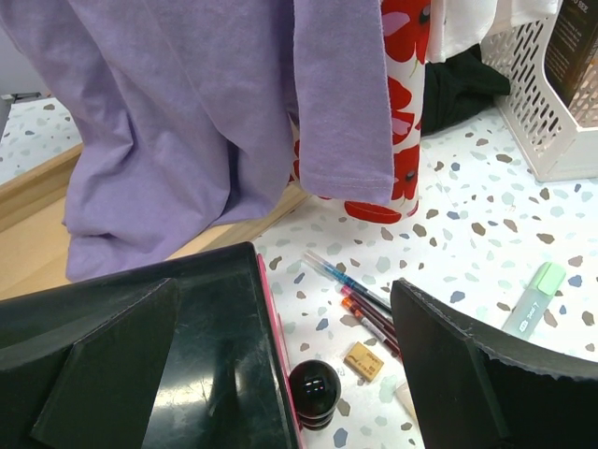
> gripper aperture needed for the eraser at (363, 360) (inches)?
Around 0.9 inches
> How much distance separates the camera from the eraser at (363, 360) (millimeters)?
Around 345 millimeters
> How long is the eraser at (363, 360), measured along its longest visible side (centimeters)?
Around 3.5 centimeters
